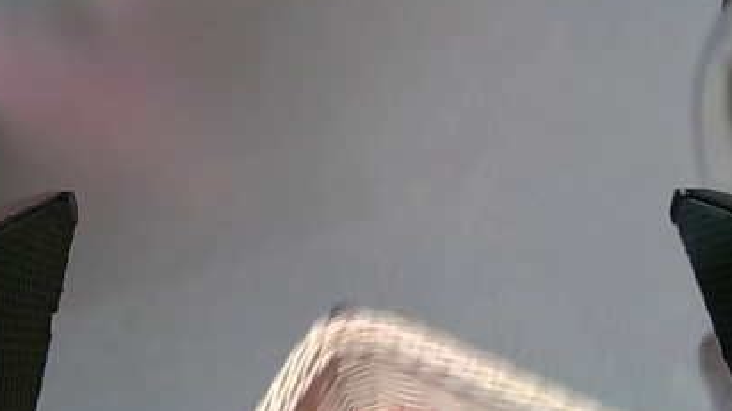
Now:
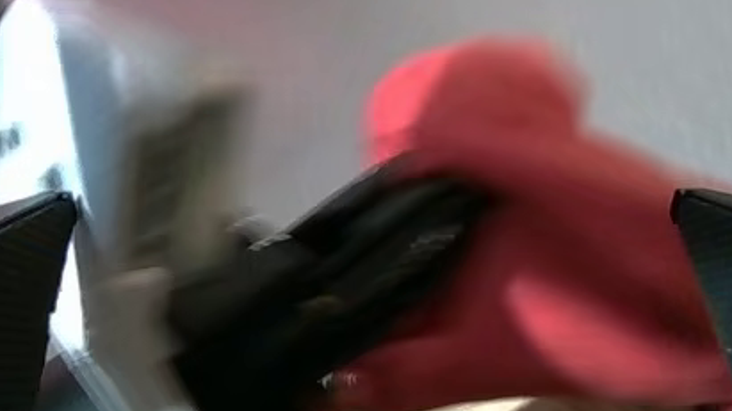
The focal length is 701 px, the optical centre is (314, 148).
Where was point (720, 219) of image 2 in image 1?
on the gripper
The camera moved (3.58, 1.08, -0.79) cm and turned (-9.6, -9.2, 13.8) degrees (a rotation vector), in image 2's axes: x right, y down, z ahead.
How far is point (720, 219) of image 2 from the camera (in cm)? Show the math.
In image 1: it moves with the camera, so can't triangulate
Depth: about 9.1 cm
